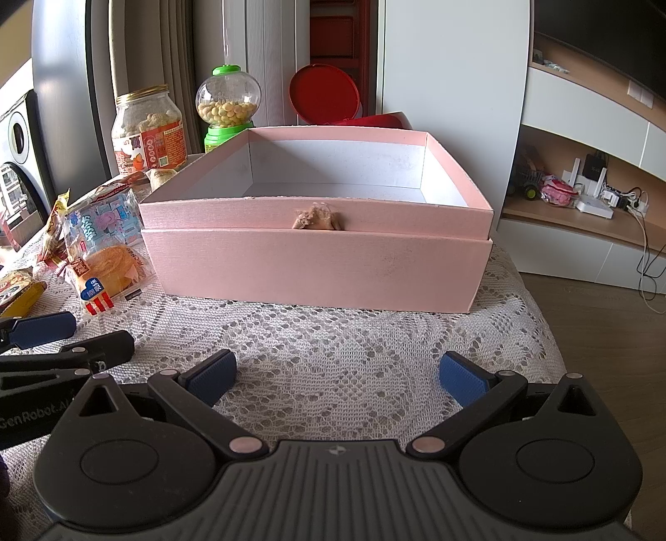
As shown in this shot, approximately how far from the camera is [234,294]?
182mm

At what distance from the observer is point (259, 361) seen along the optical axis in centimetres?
15.3

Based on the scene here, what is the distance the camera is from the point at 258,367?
0.150 metres

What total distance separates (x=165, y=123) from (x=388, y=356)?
0.431 meters

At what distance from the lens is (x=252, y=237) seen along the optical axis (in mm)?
155

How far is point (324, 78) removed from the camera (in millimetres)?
694

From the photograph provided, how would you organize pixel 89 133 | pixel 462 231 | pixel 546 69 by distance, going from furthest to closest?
pixel 546 69 → pixel 89 133 → pixel 462 231

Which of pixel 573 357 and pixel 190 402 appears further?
pixel 573 357

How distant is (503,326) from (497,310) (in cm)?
1.4

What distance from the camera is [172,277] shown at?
179mm

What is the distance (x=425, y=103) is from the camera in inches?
30.48

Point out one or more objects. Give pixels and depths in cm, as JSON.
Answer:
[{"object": "pink box", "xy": [316, 266], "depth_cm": 16.3}]

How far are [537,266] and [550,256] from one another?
0.070 metres

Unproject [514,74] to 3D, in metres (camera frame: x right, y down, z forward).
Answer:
(0.514, -0.597, 0.643)

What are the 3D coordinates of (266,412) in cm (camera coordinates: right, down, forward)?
(-3.2, 6.0, 13.0)

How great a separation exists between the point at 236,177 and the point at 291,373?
22.4 centimetres

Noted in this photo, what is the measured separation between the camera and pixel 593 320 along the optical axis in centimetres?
88.1

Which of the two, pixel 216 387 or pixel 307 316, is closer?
pixel 216 387
